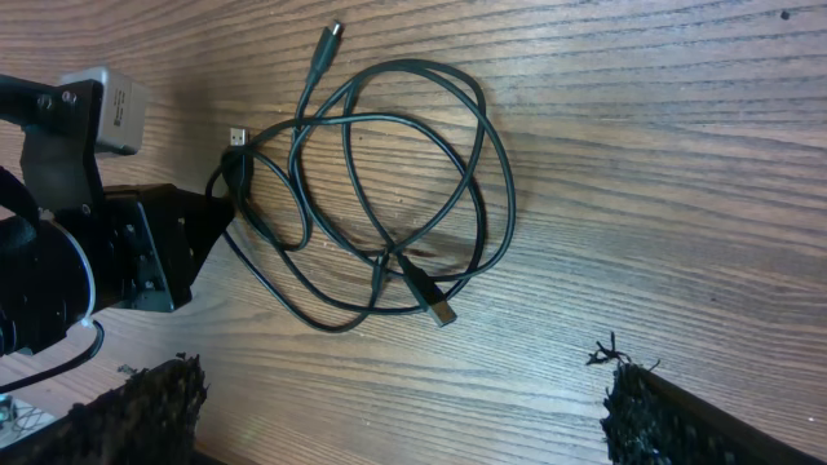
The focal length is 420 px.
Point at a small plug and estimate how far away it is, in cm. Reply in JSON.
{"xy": [427, 291], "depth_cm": 24.0}
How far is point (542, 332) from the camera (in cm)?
25.3
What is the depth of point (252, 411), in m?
0.393
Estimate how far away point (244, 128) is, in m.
0.292
